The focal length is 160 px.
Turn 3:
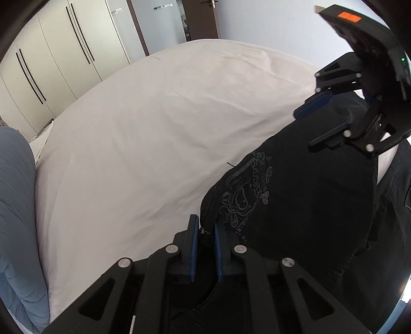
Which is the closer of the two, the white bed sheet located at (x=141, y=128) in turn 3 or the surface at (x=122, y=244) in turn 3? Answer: the surface at (x=122, y=244) in turn 3
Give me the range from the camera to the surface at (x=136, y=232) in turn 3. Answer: around 0.193m
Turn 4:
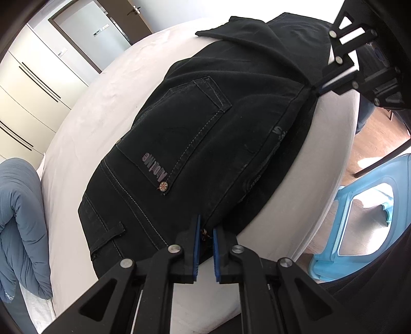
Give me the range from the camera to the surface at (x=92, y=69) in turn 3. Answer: around 1.266m
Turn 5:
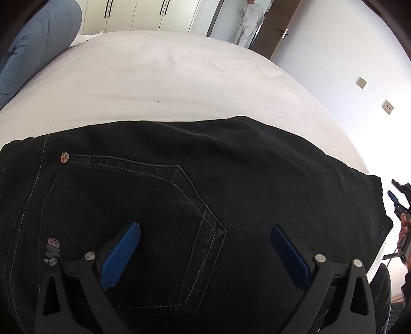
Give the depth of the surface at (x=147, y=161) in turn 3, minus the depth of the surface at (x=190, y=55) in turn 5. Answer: -0.111m
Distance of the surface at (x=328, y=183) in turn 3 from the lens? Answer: around 0.171m
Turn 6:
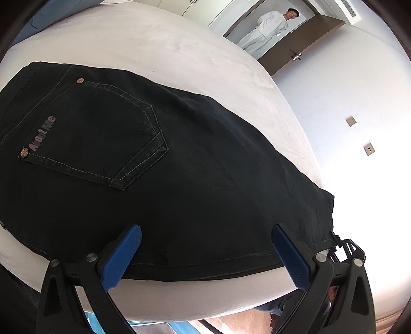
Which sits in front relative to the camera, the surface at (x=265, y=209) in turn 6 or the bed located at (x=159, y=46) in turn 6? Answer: the surface at (x=265, y=209) in turn 6
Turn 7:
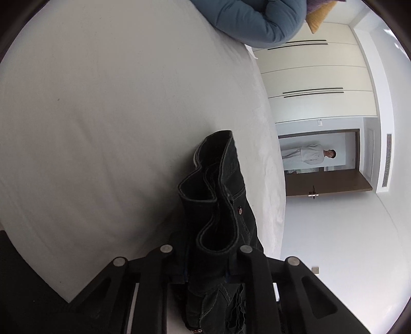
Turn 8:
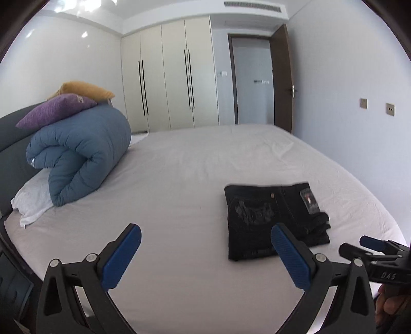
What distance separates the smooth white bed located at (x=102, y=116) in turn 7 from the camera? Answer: around 0.088m
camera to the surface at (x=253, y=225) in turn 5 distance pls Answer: around 0.112m
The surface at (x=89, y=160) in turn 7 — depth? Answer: around 0.081m
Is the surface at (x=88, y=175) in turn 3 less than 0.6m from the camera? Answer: yes
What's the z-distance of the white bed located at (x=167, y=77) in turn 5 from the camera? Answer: around 0.240m
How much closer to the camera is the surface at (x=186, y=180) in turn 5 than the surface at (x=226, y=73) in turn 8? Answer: 2.444m
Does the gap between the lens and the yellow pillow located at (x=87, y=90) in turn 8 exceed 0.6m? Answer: yes
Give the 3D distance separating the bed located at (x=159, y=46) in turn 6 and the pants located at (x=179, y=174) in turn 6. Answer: around 0.362m
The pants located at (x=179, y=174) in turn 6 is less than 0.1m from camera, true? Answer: no
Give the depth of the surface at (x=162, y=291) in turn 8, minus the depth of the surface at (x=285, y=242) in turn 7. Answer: -1.487m
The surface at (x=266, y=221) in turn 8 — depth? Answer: around 0.361m
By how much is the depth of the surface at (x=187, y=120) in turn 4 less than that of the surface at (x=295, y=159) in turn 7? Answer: 2.939m
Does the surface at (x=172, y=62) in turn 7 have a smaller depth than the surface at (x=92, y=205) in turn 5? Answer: no
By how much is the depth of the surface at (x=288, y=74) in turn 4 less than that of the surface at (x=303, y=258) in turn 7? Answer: 1.247m
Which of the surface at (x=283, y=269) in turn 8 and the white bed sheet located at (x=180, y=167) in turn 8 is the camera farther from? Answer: the white bed sheet located at (x=180, y=167) in turn 8
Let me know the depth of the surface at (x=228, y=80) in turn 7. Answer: around 0.333m
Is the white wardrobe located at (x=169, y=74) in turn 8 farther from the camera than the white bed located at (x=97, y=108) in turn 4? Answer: yes
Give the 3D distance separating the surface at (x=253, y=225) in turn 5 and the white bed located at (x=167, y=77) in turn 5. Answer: around 0.275m
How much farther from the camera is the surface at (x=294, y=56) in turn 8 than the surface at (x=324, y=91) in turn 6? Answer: 0.461m
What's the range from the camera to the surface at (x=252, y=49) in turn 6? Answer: around 2.341m
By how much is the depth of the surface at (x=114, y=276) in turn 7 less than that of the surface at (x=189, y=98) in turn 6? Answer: 0.151m
